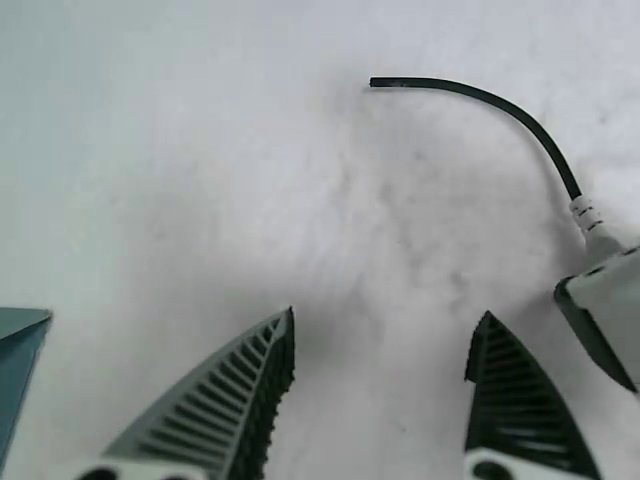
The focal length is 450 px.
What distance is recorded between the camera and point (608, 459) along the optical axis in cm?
14.2

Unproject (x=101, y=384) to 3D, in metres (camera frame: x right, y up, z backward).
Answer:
(-0.081, -0.058, -0.176)

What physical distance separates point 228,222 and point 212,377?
0.10 metres

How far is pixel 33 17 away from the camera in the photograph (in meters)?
0.25

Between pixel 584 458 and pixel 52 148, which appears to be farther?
pixel 52 148

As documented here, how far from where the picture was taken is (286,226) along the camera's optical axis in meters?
0.19

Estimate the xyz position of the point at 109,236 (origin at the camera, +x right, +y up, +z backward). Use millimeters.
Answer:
(-87, -1, -199)

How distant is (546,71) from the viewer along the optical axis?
191mm

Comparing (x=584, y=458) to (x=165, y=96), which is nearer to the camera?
(x=584, y=458)

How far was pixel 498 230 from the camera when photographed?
172 millimetres

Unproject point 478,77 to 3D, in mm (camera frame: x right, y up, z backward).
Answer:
(72, 68, -196)

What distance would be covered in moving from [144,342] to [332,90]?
13.4 cm

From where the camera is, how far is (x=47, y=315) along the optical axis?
18.8cm

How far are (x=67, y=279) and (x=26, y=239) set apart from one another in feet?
0.10

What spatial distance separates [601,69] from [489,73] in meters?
0.04

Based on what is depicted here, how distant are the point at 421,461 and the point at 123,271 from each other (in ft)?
0.45

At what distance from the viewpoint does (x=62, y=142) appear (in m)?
0.22

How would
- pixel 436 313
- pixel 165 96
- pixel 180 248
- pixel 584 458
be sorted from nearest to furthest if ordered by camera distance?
pixel 584 458, pixel 436 313, pixel 180 248, pixel 165 96

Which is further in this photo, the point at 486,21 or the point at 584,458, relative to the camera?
the point at 486,21

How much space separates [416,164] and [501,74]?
5.5 cm

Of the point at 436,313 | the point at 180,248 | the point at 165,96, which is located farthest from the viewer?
the point at 165,96

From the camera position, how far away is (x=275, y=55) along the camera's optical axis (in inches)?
8.57

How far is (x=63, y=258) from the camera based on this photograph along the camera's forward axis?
0.20 m
